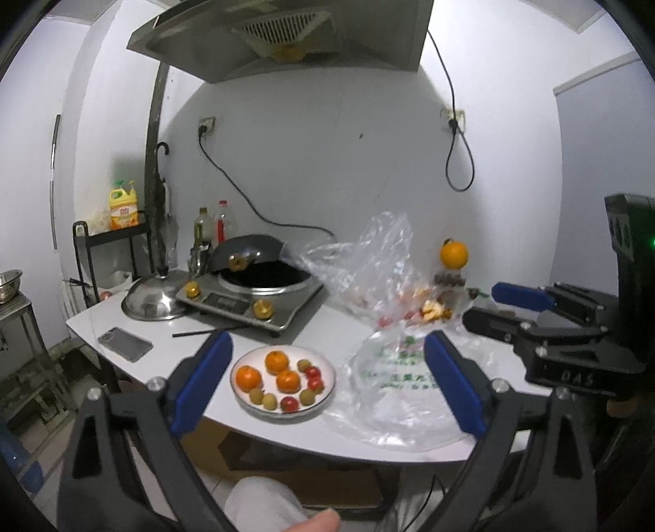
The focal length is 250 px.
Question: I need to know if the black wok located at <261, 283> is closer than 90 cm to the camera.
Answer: Yes

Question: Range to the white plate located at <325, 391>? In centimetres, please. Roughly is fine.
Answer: Around 37 cm

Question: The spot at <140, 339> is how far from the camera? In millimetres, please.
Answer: Around 446 mm

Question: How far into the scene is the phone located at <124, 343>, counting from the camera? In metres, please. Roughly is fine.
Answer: Around 0.41 m

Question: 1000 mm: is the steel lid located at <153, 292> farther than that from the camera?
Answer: No

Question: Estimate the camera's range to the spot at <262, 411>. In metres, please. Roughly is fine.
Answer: Around 0.31 m

